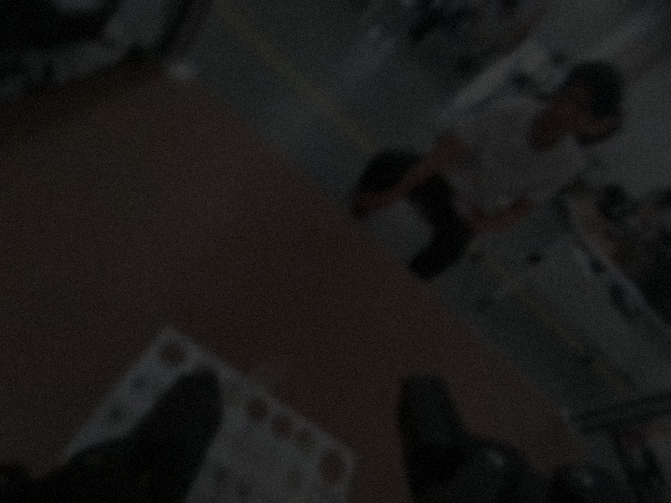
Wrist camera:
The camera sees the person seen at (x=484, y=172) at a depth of 60.6 inches.
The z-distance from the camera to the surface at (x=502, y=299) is 112.9 inches.
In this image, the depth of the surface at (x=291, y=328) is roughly 21.8 inches.
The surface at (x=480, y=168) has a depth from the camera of 60.5 inches.
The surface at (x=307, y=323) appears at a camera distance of 22.7 inches.
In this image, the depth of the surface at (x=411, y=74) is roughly 168.9 inches.
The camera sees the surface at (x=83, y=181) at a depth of 18.4 inches.
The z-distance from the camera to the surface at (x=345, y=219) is 30.1 inches.
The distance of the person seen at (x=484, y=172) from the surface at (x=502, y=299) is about 62.6 inches.
